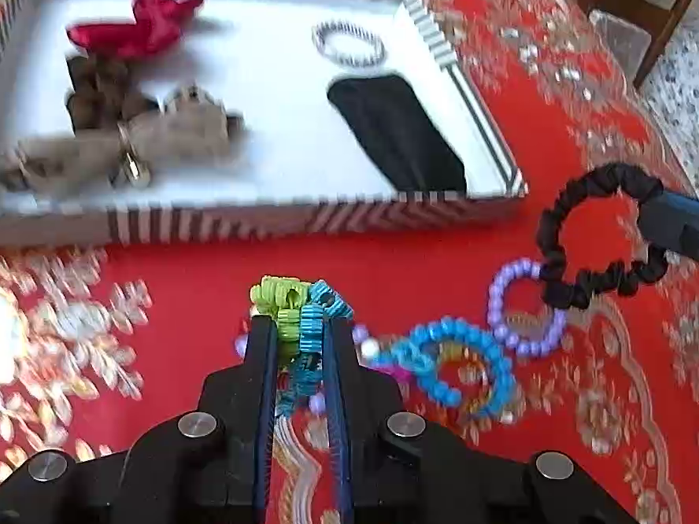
1. To list the black pouch ahead of the red bow when naming things across the image from one edge to the other, which edge, right or left, do you begin at?
Options: left | right
right
2. With x increasing toward the image's left edge, which of the red bow or the black pouch has the smaller x?
Options: the black pouch | the red bow
the black pouch
3. Would tapping the striped tray at pixel <224, 221> from the right move it closer to the middle of the image?
Options: no | yes
no
